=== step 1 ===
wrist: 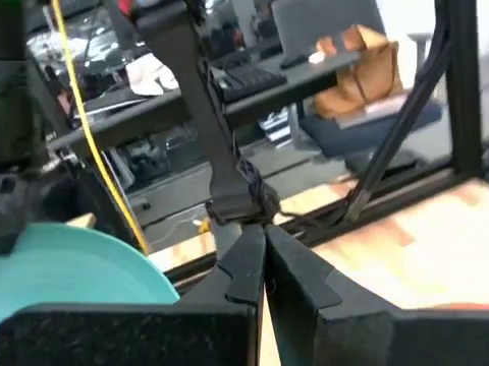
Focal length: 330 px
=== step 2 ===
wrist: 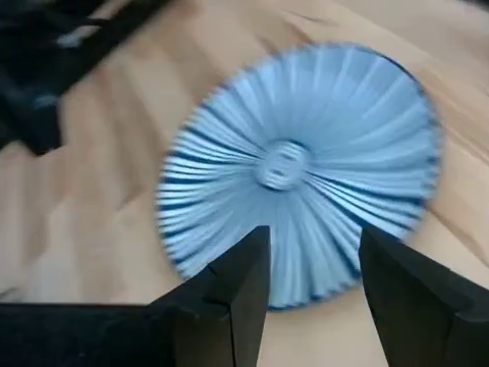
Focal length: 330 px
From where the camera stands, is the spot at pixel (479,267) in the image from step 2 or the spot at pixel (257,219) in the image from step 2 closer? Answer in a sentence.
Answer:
Measured from the camera, the closer of the spot at pixel (479,267) in the image from step 2 and the spot at pixel (257,219) in the image from step 2 is the spot at pixel (479,267) in the image from step 2.
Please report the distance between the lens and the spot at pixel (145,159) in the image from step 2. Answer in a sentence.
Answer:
From the lens, the spot at pixel (145,159) in the image from step 2 is about 14.6 in away.
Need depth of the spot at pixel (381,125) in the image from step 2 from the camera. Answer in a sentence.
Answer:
The spot at pixel (381,125) in the image from step 2 has a depth from the camera of 9.2 in.
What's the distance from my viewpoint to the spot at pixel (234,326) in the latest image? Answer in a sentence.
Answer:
The spot at pixel (234,326) in the latest image sits 2.5 in from the camera.
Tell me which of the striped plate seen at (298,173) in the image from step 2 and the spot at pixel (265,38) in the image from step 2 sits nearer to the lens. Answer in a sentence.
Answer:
Of the spot at pixel (265,38) in the image from step 2 and the striped plate seen at (298,173) in the image from step 2, the one nearer the lens is the striped plate seen at (298,173) in the image from step 2.
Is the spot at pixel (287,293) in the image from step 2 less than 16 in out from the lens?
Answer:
Yes
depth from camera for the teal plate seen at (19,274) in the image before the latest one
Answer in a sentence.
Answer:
The distance from the camera to the teal plate seen at (19,274) in the image before the latest one is 10.0 in.
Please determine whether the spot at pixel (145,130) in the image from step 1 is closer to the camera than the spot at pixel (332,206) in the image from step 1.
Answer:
No
